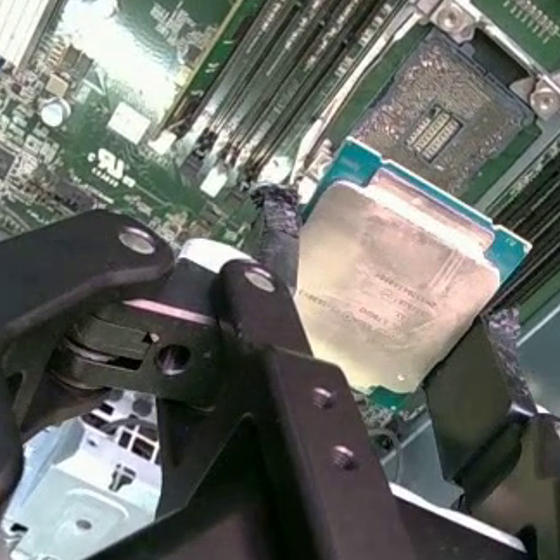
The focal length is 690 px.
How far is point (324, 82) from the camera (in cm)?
24.9
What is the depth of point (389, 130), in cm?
25.9
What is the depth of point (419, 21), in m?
0.237
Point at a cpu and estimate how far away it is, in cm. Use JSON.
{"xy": [400, 273], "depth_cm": 14.2}
